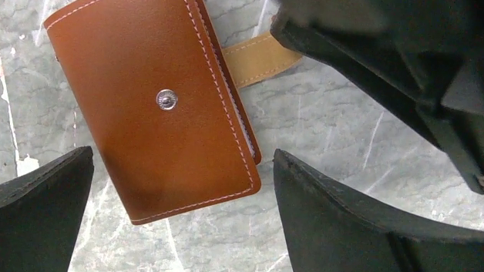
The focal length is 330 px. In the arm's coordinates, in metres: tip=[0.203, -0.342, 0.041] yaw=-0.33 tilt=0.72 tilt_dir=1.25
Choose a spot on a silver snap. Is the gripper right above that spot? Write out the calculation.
Silver snap: at (166, 99)
Where the gripper would land: (182, 155)
Error right in the picture ≈ -0.007 m
Error up in the picture ≈ 0.026 m
Picture right, in the arm's axes = (cos(yaw), sin(yaw)) = (cos(-0.33), sin(-0.33)) = (0.946, -0.324)
Picture up, in the arm's axes = (-sin(yaw), cos(yaw)) = (0.324, 0.946)
Move = error right × picture right + error up × picture up = -0.007 × (0.946, -0.324) + 0.026 × (0.324, 0.946) = (0.002, 0.027) m
Goal = tip + move = (0.203, -0.342) + (0.002, 0.027) = (0.205, -0.315) m
Distance to move = √(0.002² + 0.027²) = 0.027 m
Lined up (within 0.02 m)? 0.027 ≥ 0.02, so no
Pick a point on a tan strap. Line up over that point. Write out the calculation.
Tan strap: at (259, 58)
Where the gripper would land: (182, 155)
Error right in the picture ≈ 0.037 m
Error up in the picture ≈ 0.043 m
Picture right, in the arm's axes = (cos(yaw), sin(yaw)) = (cos(-0.33), sin(-0.33)) = (0.946, -0.324)
Picture up, in the arm's axes = (-sin(yaw), cos(yaw)) = (0.324, 0.946)
Move = error right × picture right + error up × picture up = 0.037 × (0.946, -0.324) + 0.043 × (0.324, 0.946) = (0.049, 0.029) m
Goal = tip + move = (0.203, -0.342) + (0.049, 0.029) = (0.252, -0.313) m
Distance to move = √(0.049² + 0.029²) = 0.057 m
Lined up before moving (within 0.02 m)? 0.057 ≥ 0.02, so no
